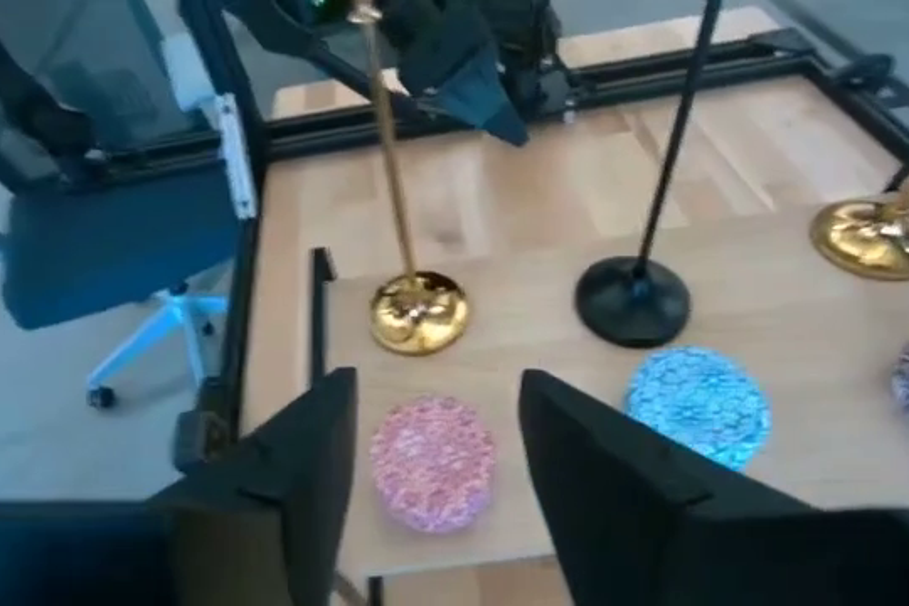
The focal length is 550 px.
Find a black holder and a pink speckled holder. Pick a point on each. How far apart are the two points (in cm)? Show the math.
Black holder: pixel (633, 297), depth ≈ 32.6 cm
Pink speckled holder: pixel (431, 448), depth ≈ 26.4 cm
Difference across the image ≈ 14.5 cm
Depth difference = 32.6 - 26.4 = 6.2 cm
Straight-line distance = √(difference across the image² + depth difference²) = √(14.5² + 6.2²) = 15.8 cm
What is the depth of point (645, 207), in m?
0.60
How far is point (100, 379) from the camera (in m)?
1.50
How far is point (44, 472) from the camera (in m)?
1.41
